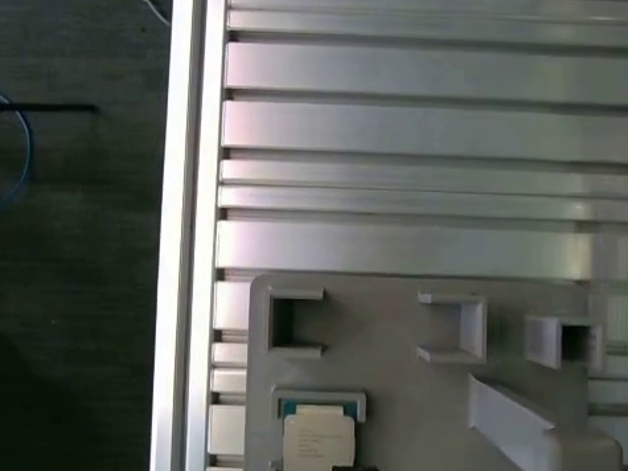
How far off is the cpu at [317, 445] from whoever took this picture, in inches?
12.1in
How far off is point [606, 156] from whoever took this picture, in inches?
13.4in
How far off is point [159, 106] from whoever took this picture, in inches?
48.6in
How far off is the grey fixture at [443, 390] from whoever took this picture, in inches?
12.7in
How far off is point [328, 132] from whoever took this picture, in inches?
13.7in
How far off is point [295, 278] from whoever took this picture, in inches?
13.2in
